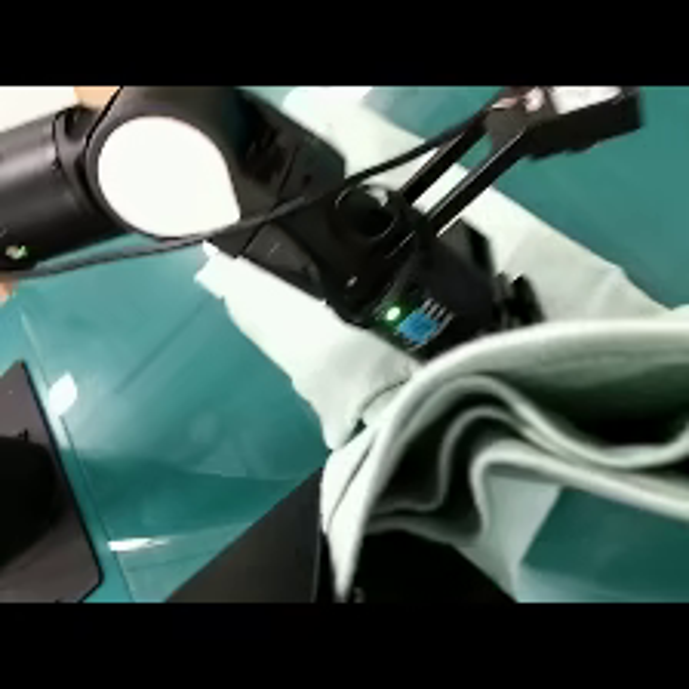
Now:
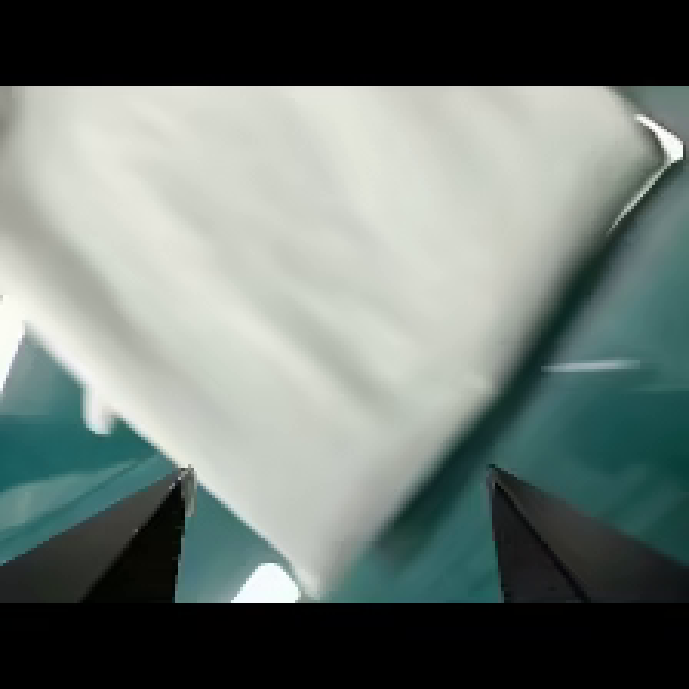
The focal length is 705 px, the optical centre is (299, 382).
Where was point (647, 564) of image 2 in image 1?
on the gripper
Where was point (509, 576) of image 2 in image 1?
on the gripper
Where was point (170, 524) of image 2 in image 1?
on the gripper
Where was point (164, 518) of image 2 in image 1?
on the gripper
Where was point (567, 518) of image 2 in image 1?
on the gripper
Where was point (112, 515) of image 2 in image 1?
on the gripper
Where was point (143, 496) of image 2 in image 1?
on the gripper
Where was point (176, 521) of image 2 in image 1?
on the gripper
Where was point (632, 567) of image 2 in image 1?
on the gripper
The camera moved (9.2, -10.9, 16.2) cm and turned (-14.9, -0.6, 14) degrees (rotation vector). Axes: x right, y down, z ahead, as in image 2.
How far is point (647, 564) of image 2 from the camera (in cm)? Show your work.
In image 1: it moves with the camera, so can't triangulate
Depth ≈ 11.4 cm
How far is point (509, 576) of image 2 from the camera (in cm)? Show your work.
In image 1: it moves with the camera, so can't triangulate
Depth ≈ 15.3 cm
